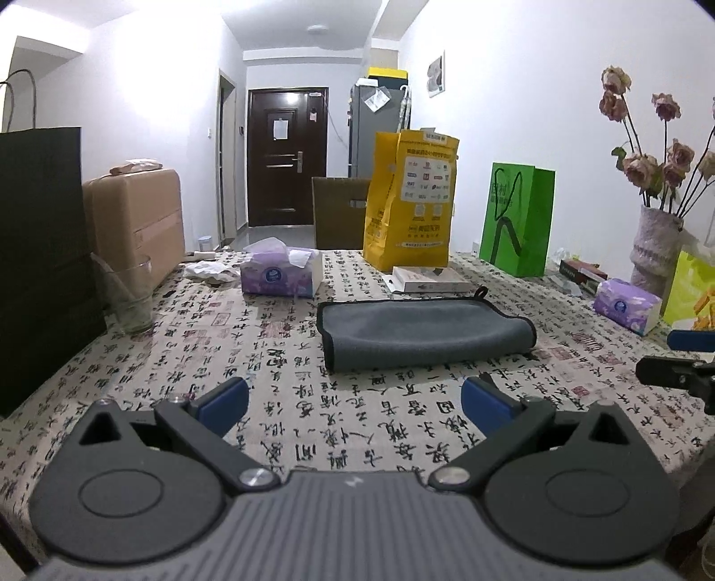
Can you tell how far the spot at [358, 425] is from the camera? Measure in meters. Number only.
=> 0.303
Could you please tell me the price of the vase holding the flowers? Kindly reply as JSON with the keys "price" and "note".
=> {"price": null, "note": "The price of the vase can't be told from the photo."}
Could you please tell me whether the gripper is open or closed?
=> It is open.
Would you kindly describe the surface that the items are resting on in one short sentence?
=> The items are resting on a table covered with a light cloth that has a dark, dense pattern.
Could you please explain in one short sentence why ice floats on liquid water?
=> Ice floats because it is less dense than liquid water.
